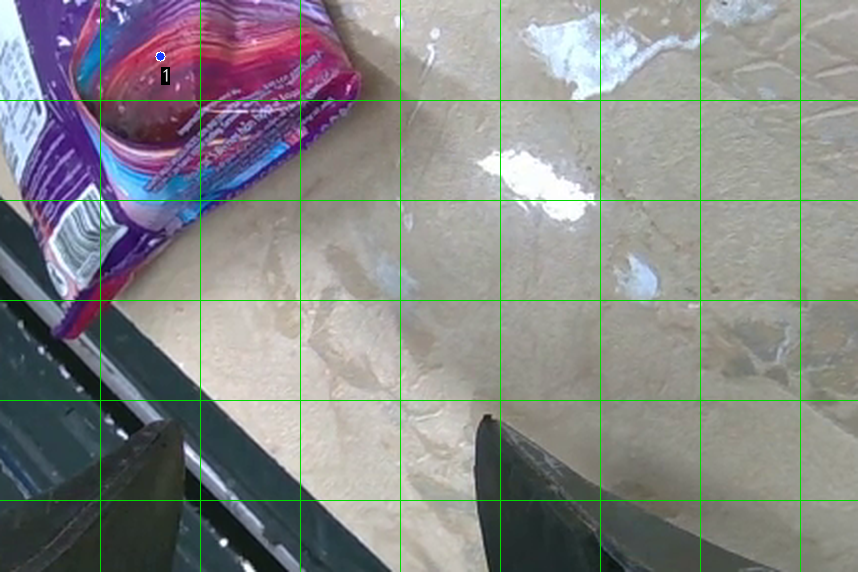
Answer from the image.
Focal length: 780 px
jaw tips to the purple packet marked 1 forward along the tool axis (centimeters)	8.6
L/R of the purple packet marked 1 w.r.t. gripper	left
